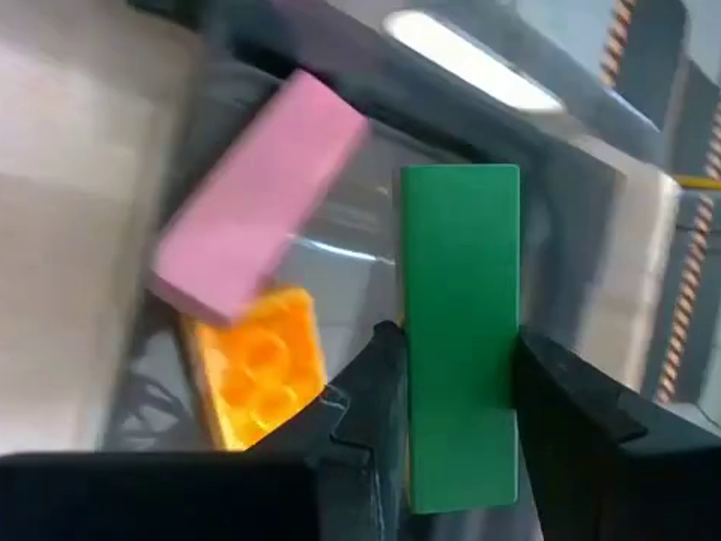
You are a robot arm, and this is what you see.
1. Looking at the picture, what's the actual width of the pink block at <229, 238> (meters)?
approx. 0.026 m
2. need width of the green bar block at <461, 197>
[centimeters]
approx. 2.1 cm
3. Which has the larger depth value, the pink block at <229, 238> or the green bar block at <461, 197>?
the pink block
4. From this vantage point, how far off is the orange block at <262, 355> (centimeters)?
approx. 14.0 cm
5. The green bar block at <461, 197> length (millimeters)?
approx. 70 mm
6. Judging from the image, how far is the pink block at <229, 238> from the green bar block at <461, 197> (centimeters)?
approx. 6.4 cm
